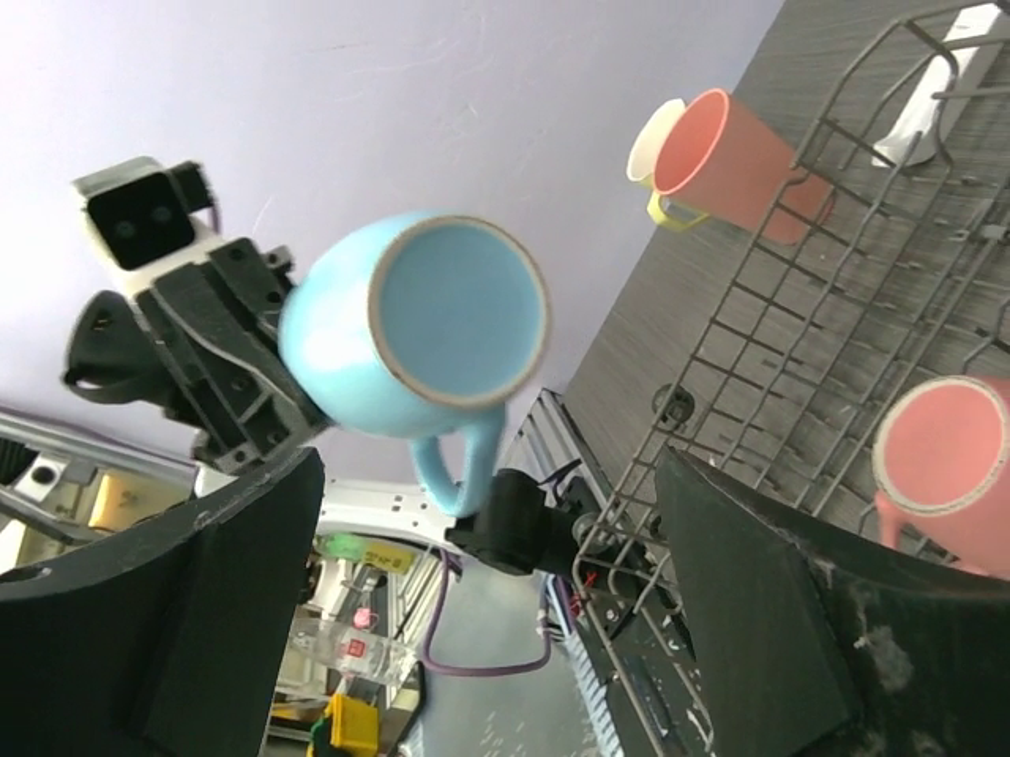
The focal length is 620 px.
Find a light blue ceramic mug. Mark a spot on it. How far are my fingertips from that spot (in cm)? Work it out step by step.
Where the fingertips would meet: at (487, 460), depth ≈ 14.9 cm
Light blue ceramic mug: at (415, 327), depth ≈ 17.6 cm
Forward = object depth - fingertip depth = 17.6 - 14.9 = 2.7 cm
Right of the fingertips ≈ -2.1 cm
Down from the fingertips ≈ -3.4 cm
Total distance = sqrt(forward^2 + right^2 + down^2) = sqrt(2.7^2 + (-2.1)^2 + (-3.4)^2) = 4.8 cm
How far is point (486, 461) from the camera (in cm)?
21.1
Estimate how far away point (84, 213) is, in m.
0.278
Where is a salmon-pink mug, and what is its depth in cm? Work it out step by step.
Position in the image: (941, 450)
Opposite edges: (941, 377), (941, 544)
Size in the image = 544 - 377 = 167 px
Physical size ≈ 6.5 cm
Distance = focal length * physical size / size in the image = 620 * 6.5 / 167 = 24.1 cm
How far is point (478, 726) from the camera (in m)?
0.715
